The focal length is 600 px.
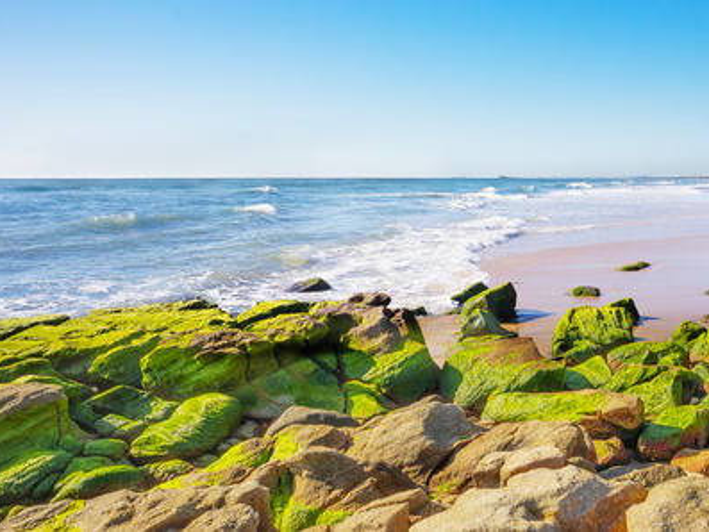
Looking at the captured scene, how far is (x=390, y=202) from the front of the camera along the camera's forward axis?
154ft

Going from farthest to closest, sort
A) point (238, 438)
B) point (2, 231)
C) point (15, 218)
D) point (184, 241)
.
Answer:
point (15, 218)
point (2, 231)
point (184, 241)
point (238, 438)

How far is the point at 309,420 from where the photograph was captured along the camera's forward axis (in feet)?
16.6

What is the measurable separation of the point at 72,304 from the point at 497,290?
26.4ft

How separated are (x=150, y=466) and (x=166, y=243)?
17.0 meters

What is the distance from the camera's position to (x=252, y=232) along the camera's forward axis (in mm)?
24078

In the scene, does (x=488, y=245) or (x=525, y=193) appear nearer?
(x=488, y=245)

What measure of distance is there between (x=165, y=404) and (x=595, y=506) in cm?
435

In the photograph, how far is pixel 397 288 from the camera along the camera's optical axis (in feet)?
39.1

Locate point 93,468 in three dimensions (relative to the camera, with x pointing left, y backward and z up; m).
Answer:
(1.94, -4.93, -1.54)

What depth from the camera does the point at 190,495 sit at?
3.58 meters

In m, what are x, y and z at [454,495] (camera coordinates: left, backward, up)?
(-0.64, -3.73, -1.45)

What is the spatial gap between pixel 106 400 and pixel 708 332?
638cm

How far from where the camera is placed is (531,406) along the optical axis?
4.79 meters

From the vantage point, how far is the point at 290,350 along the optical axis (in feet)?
22.5

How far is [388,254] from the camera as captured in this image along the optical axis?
1693 centimetres

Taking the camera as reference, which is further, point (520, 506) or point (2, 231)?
point (2, 231)

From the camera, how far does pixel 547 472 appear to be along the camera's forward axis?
312cm

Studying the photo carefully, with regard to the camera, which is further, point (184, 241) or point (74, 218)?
point (74, 218)

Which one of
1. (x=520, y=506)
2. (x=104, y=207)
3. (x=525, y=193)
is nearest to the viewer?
(x=520, y=506)

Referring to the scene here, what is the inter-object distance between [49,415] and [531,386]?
4155 mm

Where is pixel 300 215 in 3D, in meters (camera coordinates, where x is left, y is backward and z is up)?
(2.81, -34.16, 2.83)

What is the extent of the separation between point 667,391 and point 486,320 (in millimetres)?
3077
